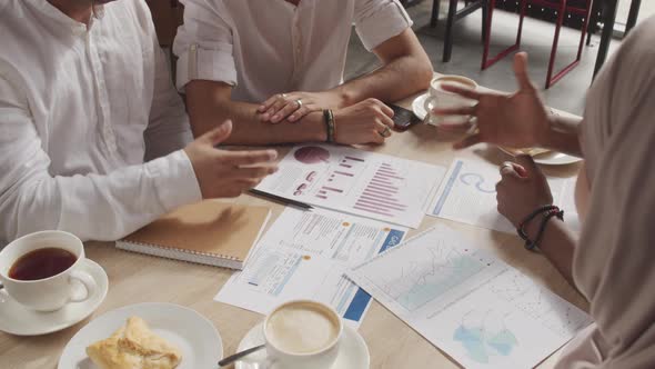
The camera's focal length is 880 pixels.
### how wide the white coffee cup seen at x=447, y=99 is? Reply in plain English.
The white coffee cup seen at x=447, y=99 is approximately 0.3 ft in width.

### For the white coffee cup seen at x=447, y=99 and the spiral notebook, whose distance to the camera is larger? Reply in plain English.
Of the white coffee cup seen at x=447, y=99 and the spiral notebook, the more remote from the camera is the white coffee cup.

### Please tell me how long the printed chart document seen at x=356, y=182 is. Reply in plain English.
Measured end to end, the printed chart document seen at x=356, y=182 is approximately 0.9 ft.

